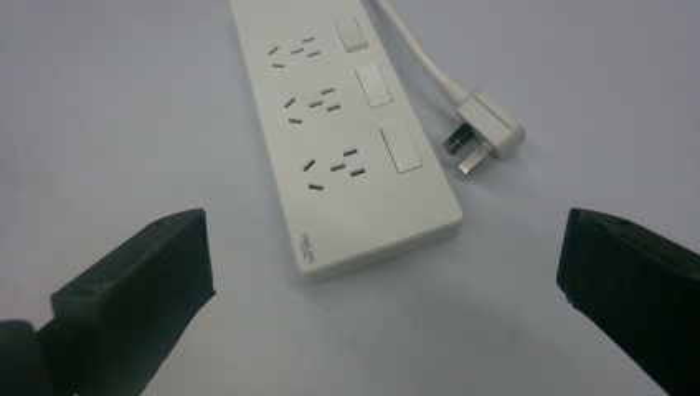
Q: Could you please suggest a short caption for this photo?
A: White power strip between gripper fingers
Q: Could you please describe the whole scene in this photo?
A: A white power strip with sockets and rectangular switches lies on a plain, pale surface, with its cord and plug resting beside it. Dark gripper fingers reach in from the lower left and right edges of the photo.
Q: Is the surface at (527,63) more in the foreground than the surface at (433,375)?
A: no
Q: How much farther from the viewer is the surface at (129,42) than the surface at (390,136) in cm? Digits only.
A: 8.5
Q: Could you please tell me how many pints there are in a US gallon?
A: Eight pints
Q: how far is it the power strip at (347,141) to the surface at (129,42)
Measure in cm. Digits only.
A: 21.2
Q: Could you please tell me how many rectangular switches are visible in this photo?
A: Three
